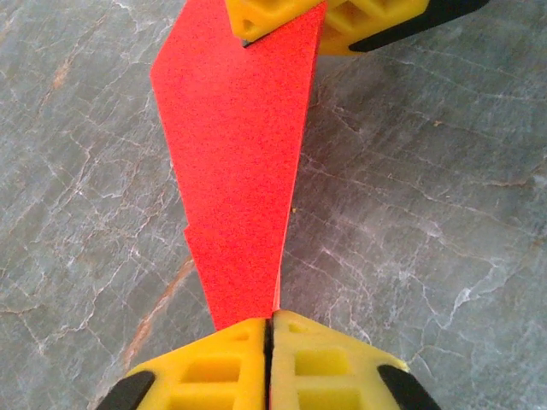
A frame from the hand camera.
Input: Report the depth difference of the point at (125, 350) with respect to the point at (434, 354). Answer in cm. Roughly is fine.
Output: Roughly 4cm.
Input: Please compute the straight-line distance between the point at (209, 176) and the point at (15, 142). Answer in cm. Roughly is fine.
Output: Roughly 16cm.
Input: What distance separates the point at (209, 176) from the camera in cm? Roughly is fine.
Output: Roughly 13cm.
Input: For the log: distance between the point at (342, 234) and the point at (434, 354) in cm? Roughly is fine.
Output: Roughly 5cm.
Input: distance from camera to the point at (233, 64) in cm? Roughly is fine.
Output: Roughly 12cm.
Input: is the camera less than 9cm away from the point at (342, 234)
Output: No.
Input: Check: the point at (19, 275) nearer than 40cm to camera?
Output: Yes.
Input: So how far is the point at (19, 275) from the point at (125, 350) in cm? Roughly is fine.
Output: Roughly 8cm.
